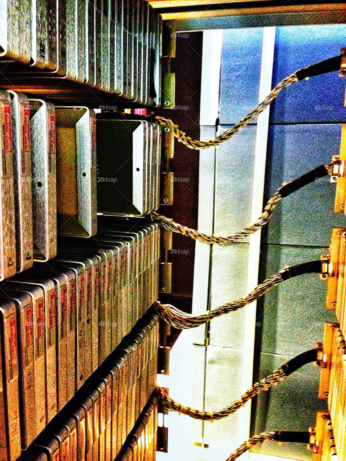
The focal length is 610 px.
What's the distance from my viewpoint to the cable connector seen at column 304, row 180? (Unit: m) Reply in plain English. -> Seen from the camera, the cable connector seen at column 304, row 180 lies at a depth of 1.113 m.
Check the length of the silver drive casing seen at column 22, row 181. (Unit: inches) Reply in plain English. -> The real-world length of the silver drive casing seen at column 22, row 181 comes to approximately 8.3 in.
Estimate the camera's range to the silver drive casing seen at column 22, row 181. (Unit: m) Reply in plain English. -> The distance from the camera to the silver drive casing seen at column 22, row 181 is 0.731 m.
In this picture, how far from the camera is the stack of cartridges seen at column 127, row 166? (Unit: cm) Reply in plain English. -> Seen from the camera, the stack of cartridges seen at column 127, row 166 lies at a depth of 99.6 cm.
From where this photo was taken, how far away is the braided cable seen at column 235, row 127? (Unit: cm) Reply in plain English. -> The camera sees the braided cable seen at column 235, row 127 at a depth of 110.2 cm.
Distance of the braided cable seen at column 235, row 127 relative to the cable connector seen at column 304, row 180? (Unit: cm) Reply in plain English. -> The 3D distance between the cable connector seen at column 304, row 180 and the braided cable seen at column 235, row 127 comes to 15.8 cm.
